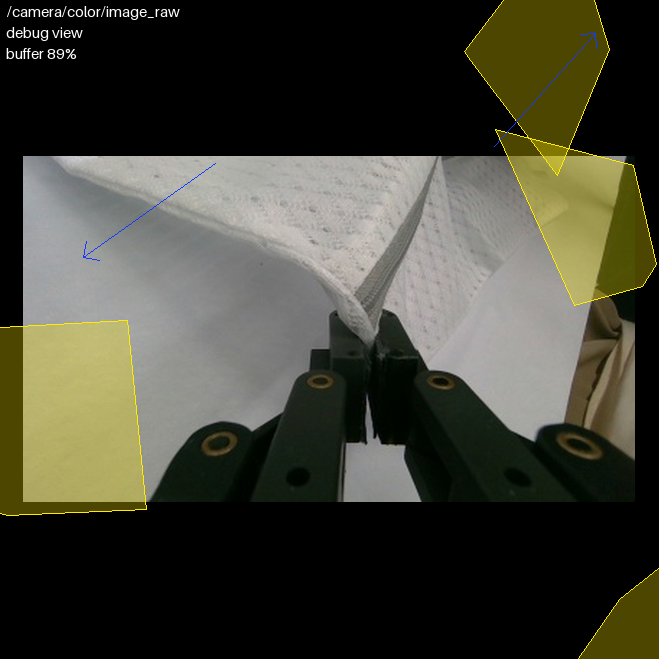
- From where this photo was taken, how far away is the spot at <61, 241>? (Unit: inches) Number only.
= 4.5
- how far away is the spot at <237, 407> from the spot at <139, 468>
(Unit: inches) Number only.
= 1.4
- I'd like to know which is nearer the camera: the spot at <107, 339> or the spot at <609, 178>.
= spot at <107, 339>
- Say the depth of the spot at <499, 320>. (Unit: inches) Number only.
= 7.6
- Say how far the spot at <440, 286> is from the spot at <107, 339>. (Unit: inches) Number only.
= 6.1
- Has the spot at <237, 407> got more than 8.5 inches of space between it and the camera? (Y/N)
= N
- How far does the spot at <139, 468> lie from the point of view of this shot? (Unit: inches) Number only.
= 4.0
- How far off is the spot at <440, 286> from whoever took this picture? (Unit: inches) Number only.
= 6.7
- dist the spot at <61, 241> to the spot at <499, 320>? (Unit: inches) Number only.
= 8.7
